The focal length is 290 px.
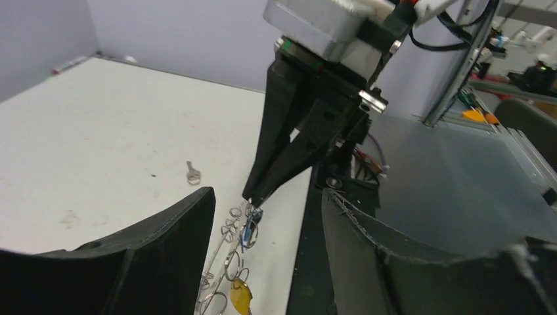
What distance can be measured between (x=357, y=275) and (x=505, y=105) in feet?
4.271

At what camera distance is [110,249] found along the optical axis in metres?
0.068

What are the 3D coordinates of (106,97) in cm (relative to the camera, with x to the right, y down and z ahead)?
(-42.2, -15.8, 69.9)

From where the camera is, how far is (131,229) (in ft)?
0.292

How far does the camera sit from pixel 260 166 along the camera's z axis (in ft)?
0.727

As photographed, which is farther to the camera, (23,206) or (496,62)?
(496,62)

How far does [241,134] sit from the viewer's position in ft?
2.138

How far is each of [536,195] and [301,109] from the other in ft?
2.297

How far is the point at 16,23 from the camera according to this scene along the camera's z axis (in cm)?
66.0

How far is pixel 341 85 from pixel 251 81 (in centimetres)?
73.2

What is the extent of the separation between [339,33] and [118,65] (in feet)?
2.966

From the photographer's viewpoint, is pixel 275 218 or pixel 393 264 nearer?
pixel 393 264

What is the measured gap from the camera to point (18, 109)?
618 millimetres

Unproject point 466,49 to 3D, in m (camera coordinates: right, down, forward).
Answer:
(0.449, -0.264, 0.664)

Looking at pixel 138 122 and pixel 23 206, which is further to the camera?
pixel 138 122

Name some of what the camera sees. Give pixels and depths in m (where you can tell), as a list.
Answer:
- yellow key (240, 296)
- blue key (248, 230): 0.223 m
- ring (232, 267)

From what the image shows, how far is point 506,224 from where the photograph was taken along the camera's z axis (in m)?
0.541

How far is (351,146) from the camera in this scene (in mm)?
559
